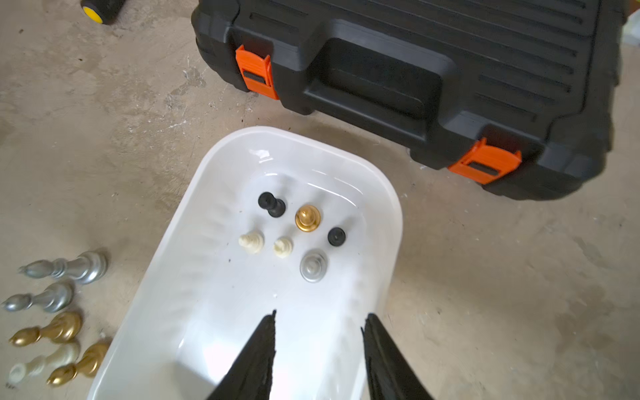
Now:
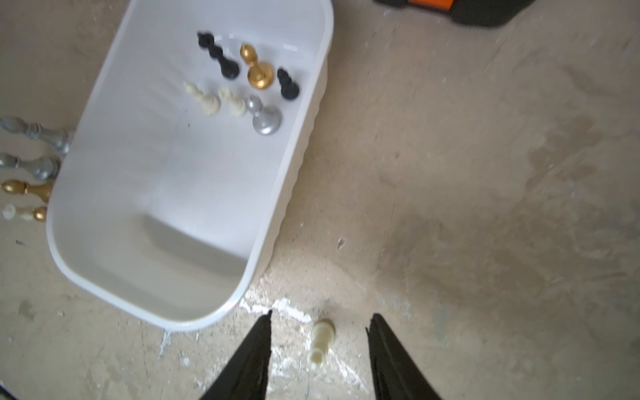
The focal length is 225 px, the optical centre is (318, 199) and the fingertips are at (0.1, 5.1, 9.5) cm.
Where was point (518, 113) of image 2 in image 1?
[542, 278]
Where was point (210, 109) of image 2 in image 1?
[255, 249]
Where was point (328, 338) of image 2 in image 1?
out of view
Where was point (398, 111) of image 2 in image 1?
[438, 265]
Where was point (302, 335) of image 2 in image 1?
out of view
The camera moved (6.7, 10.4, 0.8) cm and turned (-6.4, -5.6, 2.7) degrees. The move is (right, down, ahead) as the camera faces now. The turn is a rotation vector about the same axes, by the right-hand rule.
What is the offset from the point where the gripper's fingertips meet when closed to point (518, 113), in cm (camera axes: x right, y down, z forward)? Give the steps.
Match in image 1: (542, 278)
Lens distortion: small, but non-square pixels can throw off triangulation
Depth ≈ 19.0 cm
Right of the camera ≈ 16.9 cm
Down from the camera ≈ -6.8 cm
Offset = (right, down, depth) − fingertips = (16.9, -6.8, 19.0) − (0.1, 5.1, 9.5) = (16.8, -11.9, 9.5) cm
Between the fingers? no
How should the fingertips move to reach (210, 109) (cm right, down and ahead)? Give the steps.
Match in image 1: (255, 249)
Lens distortion: small, but non-square pixels can throw off triangulation
Depth ≈ 22.0 cm
Right of the camera ≈ -10.6 cm
Down from the camera ≈ -8.2 cm
Offset = (right, down, depth) − fingertips = (-10.6, -8.2, 22.0) − (0.1, 5.1, 9.5) = (-10.7, -13.3, 12.5) cm
Between the fingers? no
